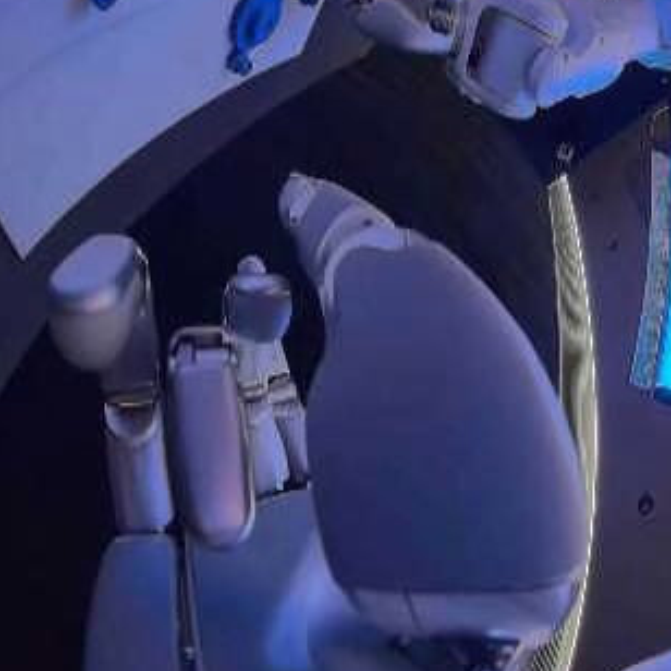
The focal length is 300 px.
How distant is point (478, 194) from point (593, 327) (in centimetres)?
87.1

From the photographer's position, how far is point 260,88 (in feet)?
1.149

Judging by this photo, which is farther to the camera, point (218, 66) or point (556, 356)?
point (556, 356)

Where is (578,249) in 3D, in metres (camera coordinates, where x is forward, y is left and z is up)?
(1.507, -1.596, 0.431)

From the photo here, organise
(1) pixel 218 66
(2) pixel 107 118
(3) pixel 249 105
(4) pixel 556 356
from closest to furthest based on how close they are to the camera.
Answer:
(2) pixel 107 118 → (1) pixel 218 66 → (3) pixel 249 105 → (4) pixel 556 356

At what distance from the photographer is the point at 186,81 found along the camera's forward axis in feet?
0.660

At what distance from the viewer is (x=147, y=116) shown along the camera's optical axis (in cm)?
18.8

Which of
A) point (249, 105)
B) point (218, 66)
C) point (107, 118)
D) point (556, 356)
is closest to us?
point (107, 118)

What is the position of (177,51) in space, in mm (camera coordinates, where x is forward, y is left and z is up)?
(164, 122, 173)

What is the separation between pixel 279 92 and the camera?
1.364 ft

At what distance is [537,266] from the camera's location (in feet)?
4.600

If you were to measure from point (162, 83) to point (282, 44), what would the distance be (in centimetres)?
19.0

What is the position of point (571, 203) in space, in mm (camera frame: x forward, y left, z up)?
(1715, -1799, 777)

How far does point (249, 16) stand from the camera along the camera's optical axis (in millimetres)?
187

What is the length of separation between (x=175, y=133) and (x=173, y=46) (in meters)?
0.113

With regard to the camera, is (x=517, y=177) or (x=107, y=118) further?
(x=517, y=177)

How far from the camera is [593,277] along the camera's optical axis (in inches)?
52.39

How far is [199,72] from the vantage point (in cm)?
20.8

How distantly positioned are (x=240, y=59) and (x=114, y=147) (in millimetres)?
135

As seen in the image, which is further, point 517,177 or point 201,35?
point 517,177

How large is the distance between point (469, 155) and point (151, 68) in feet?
5.072

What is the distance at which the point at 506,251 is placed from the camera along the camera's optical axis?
124.1 cm

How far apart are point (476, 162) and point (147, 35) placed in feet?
5.210
